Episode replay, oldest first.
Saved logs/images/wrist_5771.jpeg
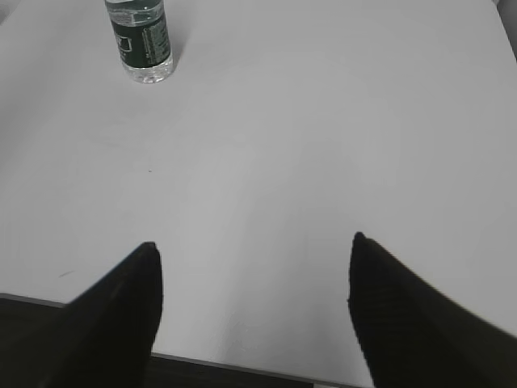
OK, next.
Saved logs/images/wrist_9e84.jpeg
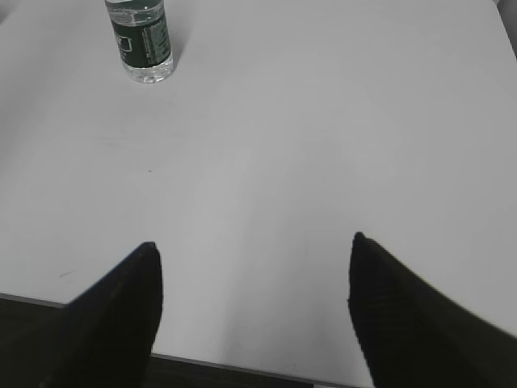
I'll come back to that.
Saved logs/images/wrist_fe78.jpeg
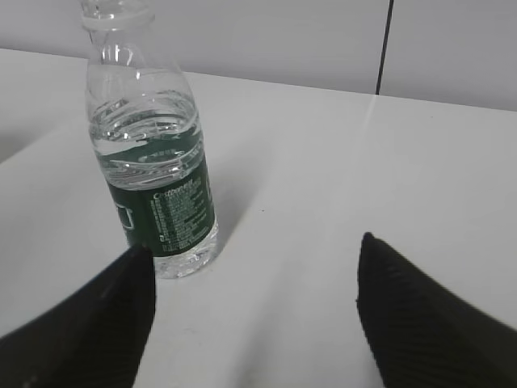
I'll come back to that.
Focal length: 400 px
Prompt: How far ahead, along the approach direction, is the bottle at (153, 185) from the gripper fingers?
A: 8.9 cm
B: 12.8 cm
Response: A

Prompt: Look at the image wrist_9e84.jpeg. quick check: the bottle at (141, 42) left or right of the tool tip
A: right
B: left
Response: B

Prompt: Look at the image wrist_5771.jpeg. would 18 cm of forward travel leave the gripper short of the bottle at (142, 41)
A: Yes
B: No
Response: A

